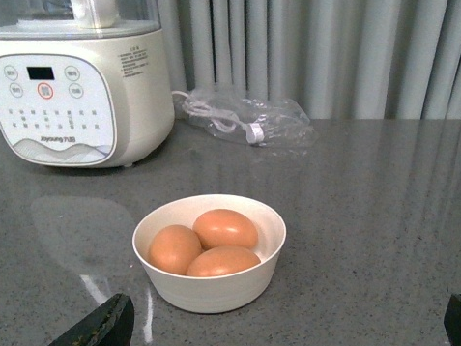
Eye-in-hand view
**Question:** What's the straight-line gap from fingertip to the egg at [221, 261]?
[A] 8.3 centimeters [B] 17.4 centimeters
**Answer:** B

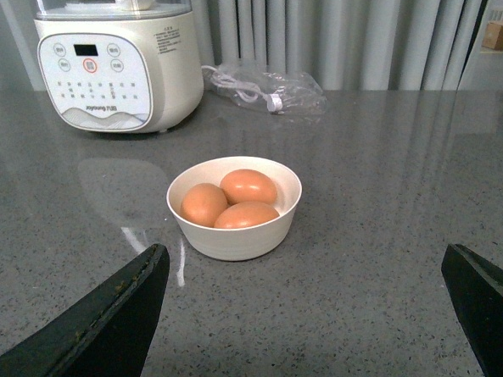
**Question:** What's the straight-line gap from fingertip to the topmost egg?
[A] 47.7 centimeters [B] 10.3 centimeters [C] 22.1 centimeters [D] 102.7 centimeters
**Answer:** C

